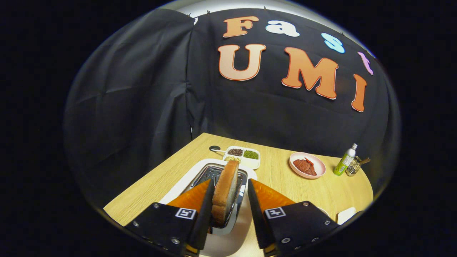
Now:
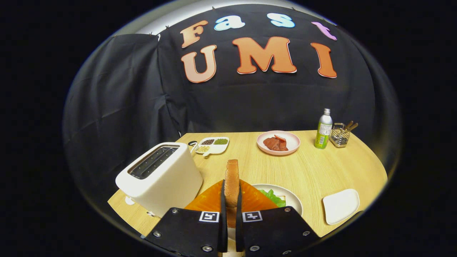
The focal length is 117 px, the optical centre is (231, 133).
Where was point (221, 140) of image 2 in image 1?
[250, 153]
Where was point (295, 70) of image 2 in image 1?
[334, 97]
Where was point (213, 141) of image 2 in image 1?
[242, 152]
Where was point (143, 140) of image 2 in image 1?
[148, 129]
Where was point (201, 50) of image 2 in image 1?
[246, 46]
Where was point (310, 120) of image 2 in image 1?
[329, 146]
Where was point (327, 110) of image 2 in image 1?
[355, 145]
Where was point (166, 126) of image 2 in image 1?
[179, 119]
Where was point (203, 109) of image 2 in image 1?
[228, 110]
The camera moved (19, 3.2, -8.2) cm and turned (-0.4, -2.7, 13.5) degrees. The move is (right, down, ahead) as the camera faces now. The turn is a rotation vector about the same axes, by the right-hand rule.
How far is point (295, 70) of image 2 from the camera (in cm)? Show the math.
Same point in image 1: (334, 97)
Lens distortion: too large to triangulate
Estimated depth ≈ 52.8 cm
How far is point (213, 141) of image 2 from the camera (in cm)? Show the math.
Same point in image 1: (242, 152)
Lens distortion: small
Without the rotation = (242, 152) rotated by (0.4, 2.7, -13.5) degrees = (252, 148)
Disparity in x = 252 - 213 = 39 px
Pixels from centre = 252 - 231 = 21 px
Depth = (focal length · move right - pixels from centre · move ahead) / disparity = (117 · 19 - 21 · (-8.2)) / 39 = (2223 - (-172.2)) / 39 = 2395.2 / 39 = 61.4 cm
